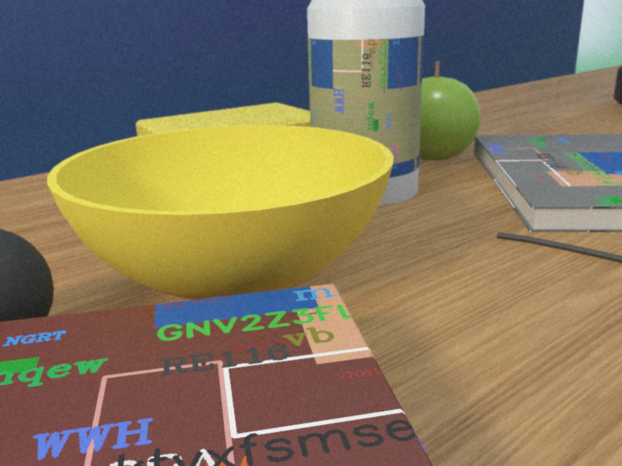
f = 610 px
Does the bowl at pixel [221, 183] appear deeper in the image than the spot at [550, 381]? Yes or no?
yes

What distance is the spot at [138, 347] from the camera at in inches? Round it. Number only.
6

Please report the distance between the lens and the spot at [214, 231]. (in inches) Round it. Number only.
7

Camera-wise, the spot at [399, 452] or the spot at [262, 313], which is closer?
spot at [399, 452]

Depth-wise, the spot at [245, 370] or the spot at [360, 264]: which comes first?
spot at [245, 370]

